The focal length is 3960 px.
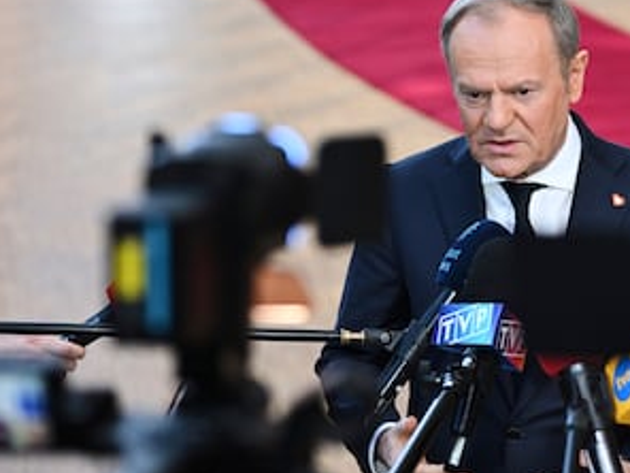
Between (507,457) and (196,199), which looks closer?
(196,199)

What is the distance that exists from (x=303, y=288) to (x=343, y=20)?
692 inches

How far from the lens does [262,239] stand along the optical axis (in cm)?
255

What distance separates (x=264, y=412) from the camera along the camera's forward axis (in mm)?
2577

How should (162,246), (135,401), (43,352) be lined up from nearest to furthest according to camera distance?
(162,246), (43,352), (135,401)

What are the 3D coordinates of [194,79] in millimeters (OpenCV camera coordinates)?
(-547, -712, 18040)

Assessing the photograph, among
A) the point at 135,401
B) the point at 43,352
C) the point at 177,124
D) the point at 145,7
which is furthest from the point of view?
the point at 145,7

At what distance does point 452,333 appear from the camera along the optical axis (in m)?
4.52

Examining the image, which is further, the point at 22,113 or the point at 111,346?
the point at 22,113

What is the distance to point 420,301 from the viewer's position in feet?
18.6

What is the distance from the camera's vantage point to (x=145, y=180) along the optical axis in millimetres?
2619

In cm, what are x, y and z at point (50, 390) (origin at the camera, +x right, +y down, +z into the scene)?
(-18, 11, 273)

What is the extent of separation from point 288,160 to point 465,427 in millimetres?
1456

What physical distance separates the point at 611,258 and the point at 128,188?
11.7 metres

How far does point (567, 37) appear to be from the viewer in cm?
560

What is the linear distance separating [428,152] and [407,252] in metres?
0.20

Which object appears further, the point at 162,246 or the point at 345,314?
the point at 345,314

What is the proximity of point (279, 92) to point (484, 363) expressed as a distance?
13.1 metres

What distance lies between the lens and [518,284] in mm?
2903

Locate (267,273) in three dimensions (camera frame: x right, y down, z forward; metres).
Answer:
(-0.04, 0.03, 2.94)

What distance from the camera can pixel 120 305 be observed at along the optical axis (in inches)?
97.8

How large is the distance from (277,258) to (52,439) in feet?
0.80

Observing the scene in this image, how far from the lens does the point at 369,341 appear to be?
5.05m
